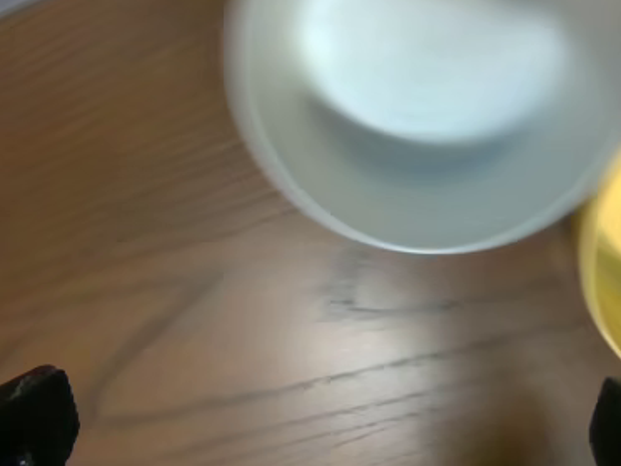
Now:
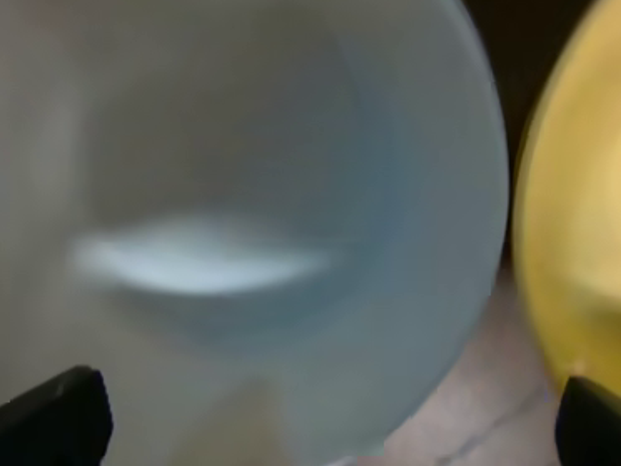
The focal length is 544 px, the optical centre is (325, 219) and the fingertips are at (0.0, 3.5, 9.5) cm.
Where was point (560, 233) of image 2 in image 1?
[604, 196]
